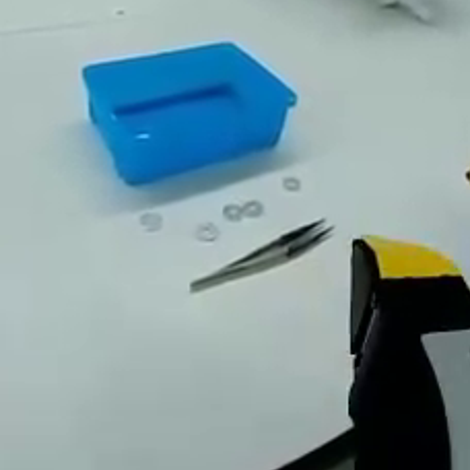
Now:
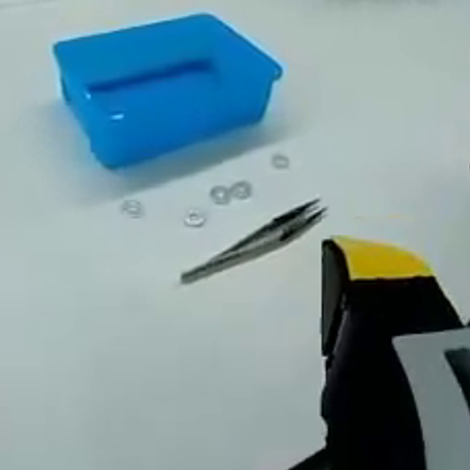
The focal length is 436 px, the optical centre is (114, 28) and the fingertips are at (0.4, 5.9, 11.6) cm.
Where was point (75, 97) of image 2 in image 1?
[101, 118]
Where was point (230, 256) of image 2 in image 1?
[236, 268]
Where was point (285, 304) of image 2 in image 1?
[288, 315]
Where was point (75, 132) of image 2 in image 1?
[100, 151]
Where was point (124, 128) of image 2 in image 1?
[148, 148]
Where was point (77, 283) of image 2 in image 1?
[94, 290]
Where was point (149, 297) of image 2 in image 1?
[161, 308]
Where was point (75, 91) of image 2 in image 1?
[101, 113]
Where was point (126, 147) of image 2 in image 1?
[149, 166]
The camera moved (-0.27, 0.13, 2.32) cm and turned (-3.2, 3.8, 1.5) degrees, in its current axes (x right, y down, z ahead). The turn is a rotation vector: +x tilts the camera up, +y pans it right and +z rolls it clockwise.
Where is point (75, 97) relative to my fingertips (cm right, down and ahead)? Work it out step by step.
In image 1: (101, 118)
Lens distortion: small
With the camera's turn undone = (101, 118) rotated by (3.2, -3.8, -1.5) degrees = (74, 94)
Disparity in y = 94 - 97 = -3 px, too small to triangulate
Estimated depth ≈ 34.6 cm
Right of the camera ≈ -3.2 cm
Down from the camera ≈ 5.6 cm
Offset = (right, down, depth) - fingertips = (-3.2, 5.6, 34.6) - (0.4, 5.9, 11.6) = (-3.6, -0.3, 23.0) cm
If I closed now, would that point be between the fingertips? no
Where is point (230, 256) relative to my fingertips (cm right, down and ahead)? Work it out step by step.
In image 1: (236, 268)
Lens distortion: too large to triangulate
Estimated depth ≈ 24.9 cm
Right of the camera ≈ 7.6 cm
Down from the camera ≈ 14.8 cm
Offset = (right, down, depth) - fingertips = (7.6, 14.8, 24.9) - (0.4, 5.9, 11.6) = (7.2, 8.9, 13.3) cm
If I closed now, would that point be between the fingertips? no
